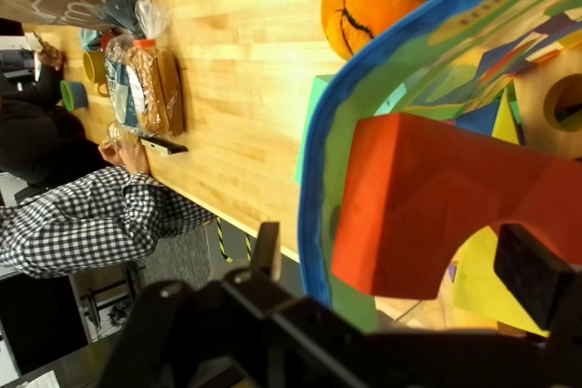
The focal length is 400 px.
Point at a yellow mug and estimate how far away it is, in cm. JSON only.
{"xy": [94, 57], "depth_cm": 107.0}
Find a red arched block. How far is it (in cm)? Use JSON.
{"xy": [442, 181], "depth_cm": 16.4}
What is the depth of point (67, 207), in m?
1.058
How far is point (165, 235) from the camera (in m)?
1.228
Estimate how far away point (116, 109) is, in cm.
98.8
